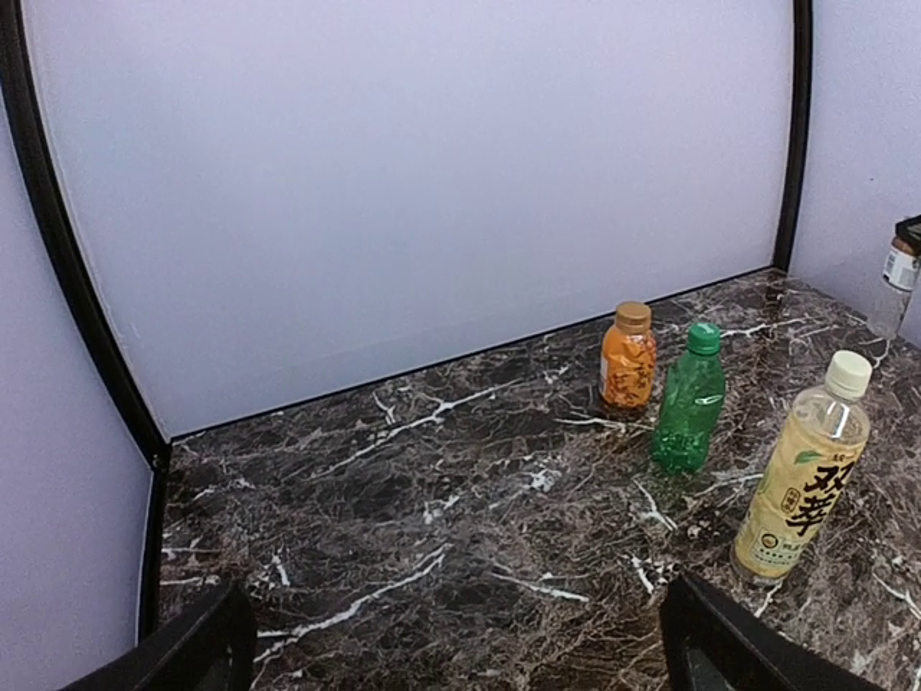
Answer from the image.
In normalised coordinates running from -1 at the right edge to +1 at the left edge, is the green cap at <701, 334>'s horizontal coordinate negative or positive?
negative

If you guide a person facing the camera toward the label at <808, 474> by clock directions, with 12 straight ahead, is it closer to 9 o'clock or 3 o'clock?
9 o'clock

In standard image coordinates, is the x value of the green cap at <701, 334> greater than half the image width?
yes

